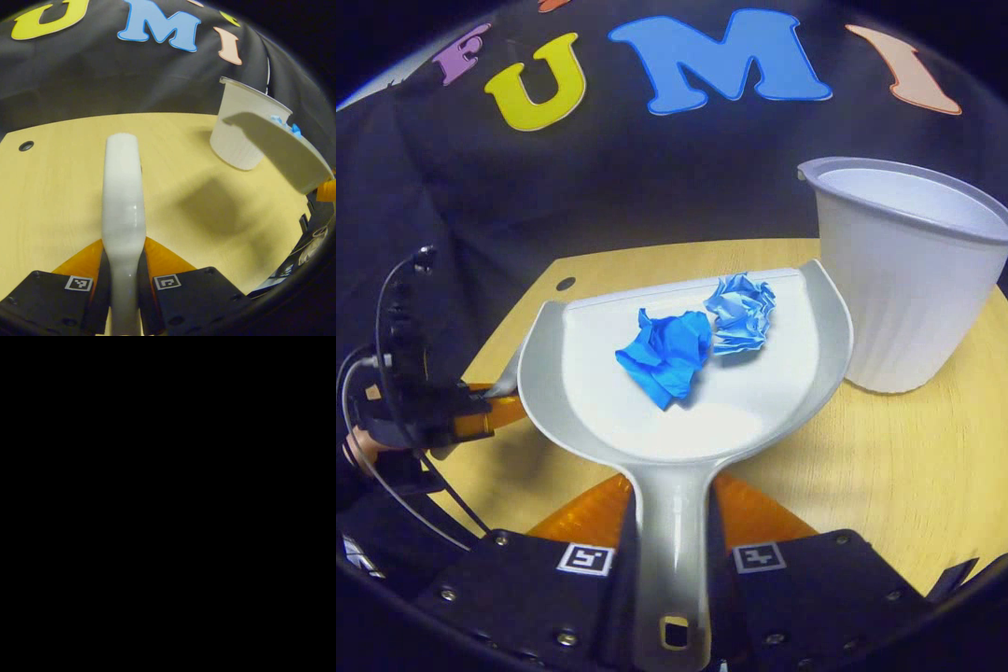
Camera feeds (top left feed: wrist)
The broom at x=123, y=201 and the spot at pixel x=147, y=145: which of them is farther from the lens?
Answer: Farther: the spot at pixel x=147, y=145
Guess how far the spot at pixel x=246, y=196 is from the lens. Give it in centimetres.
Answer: Roughly 37.7 centimetres from the viewpoint.
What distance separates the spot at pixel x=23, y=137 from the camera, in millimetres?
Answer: The camera is 323 millimetres from the spot at pixel x=23, y=137.
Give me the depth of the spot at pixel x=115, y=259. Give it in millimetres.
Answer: The depth is 93 millimetres.
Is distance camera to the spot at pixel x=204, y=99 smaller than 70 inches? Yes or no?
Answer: yes
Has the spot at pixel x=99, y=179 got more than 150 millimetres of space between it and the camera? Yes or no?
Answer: yes
